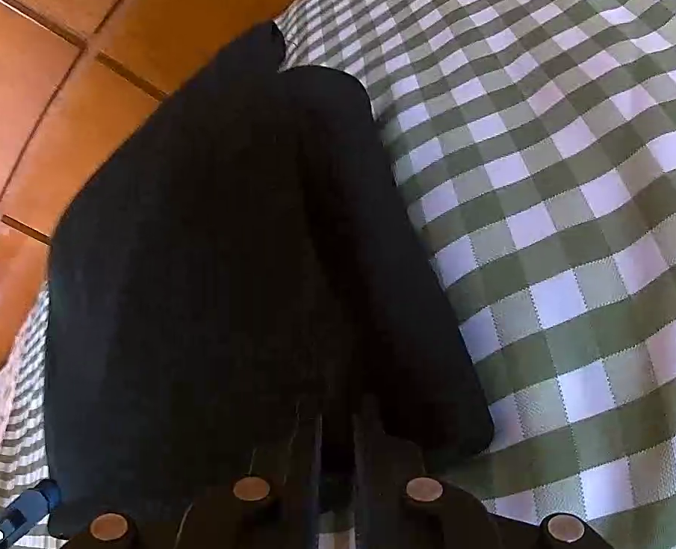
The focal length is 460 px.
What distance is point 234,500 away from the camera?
7.5 centimetres

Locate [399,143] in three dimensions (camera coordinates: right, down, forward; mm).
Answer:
(28, -60, 201)

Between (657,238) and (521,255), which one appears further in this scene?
(521,255)

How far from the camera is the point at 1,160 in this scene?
21.93 inches

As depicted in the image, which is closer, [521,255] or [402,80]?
[521,255]

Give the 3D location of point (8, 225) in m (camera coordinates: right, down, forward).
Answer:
(-0.597, -0.086, 0.664)

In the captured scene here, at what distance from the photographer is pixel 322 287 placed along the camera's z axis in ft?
0.480

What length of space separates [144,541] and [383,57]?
26.2 centimetres

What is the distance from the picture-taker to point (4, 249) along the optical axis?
2.318 feet

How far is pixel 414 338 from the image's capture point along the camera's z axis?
134 mm

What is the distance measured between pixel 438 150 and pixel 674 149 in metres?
0.097

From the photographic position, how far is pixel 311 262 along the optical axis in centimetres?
15.2

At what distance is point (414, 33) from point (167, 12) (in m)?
0.363

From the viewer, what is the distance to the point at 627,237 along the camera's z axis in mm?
116

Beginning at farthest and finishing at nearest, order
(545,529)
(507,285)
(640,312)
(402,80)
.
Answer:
(402,80)
(507,285)
(640,312)
(545,529)

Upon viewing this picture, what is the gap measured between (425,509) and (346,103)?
0.552 feet

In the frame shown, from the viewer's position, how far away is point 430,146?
187 mm

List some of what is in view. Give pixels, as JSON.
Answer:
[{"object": "pants", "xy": [218, 278]}]
